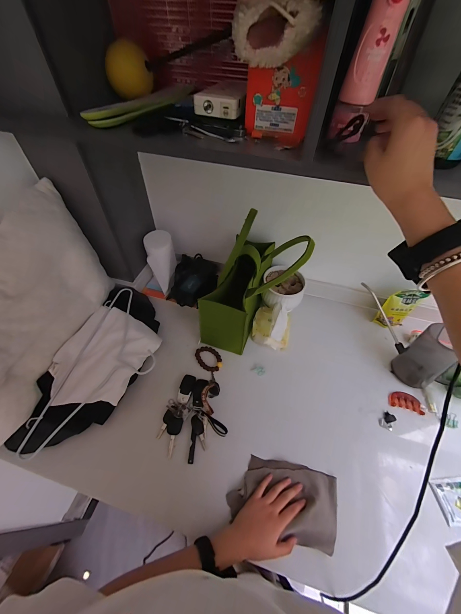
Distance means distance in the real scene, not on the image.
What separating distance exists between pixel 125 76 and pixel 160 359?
63.7 cm

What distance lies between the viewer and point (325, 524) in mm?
458

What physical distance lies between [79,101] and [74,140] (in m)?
0.069

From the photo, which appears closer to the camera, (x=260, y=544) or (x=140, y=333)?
(x=260, y=544)

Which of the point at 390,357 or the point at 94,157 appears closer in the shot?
the point at 94,157

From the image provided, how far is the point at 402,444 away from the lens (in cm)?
55.3

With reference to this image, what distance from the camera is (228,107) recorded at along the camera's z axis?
381mm

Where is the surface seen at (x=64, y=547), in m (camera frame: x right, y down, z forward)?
(-0.727, 1.053, 1.045)

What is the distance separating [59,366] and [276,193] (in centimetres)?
73.7

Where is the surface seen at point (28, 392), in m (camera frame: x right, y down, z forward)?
(-0.434, 0.183, 0.512)

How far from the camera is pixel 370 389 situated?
0.633 m

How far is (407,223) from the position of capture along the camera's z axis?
260 millimetres

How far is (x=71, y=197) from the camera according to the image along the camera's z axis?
576 millimetres

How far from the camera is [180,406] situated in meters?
0.594

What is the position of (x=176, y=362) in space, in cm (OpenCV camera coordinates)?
(-15.4, 15.7, 68.2)

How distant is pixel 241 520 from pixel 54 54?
881 mm

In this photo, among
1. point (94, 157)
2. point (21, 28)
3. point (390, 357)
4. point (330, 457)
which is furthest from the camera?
point (390, 357)

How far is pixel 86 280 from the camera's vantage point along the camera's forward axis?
0.616m

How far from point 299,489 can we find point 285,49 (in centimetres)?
72.3

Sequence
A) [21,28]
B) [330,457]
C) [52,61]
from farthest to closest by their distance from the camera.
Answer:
1. [330,457]
2. [52,61]
3. [21,28]

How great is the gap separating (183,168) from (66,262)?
1.360 feet

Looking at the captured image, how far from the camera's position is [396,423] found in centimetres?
58.6

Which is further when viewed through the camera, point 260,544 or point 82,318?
point 82,318
